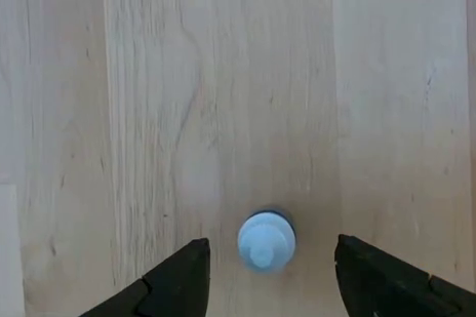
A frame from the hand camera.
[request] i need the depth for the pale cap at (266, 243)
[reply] Maybe 89 mm.
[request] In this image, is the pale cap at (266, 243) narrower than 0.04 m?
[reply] yep
